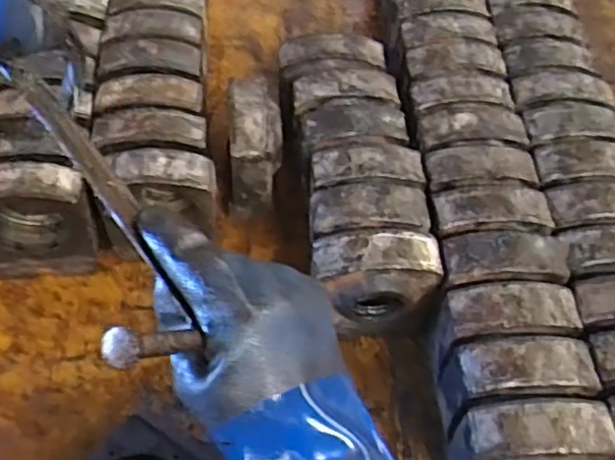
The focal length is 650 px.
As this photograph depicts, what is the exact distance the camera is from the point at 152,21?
107.6 cm

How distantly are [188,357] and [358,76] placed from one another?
29.71 inches

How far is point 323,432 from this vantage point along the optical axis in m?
0.336

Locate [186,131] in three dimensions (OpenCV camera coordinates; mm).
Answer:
(-175, -143, 944)

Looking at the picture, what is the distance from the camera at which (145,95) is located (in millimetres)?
984

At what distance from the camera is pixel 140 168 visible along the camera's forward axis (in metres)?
0.895

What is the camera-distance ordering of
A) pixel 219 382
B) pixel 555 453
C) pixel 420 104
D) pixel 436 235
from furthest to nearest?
pixel 420 104 > pixel 436 235 > pixel 555 453 > pixel 219 382

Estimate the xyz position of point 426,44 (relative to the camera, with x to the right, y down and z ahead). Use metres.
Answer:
(0.197, -0.309, 1.082)

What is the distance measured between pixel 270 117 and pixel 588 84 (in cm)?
52.5

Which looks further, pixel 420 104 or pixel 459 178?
pixel 420 104

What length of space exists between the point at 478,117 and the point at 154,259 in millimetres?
737

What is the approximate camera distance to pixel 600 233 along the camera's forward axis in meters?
0.884

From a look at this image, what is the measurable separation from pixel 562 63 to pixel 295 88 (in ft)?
1.432

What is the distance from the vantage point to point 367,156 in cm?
91.9

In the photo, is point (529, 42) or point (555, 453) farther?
point (529, 42)

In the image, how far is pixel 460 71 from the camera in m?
1.043

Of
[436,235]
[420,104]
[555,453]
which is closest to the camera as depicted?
[555,453]

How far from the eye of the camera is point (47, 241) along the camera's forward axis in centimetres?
98.7

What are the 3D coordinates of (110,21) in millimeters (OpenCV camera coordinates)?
(-326, -345, 1077)

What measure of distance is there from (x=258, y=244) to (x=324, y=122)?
22.4 centimetres

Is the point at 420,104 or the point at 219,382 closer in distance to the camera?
the point at 219,382

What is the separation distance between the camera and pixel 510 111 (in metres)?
1.017

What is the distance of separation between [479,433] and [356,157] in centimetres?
40.2
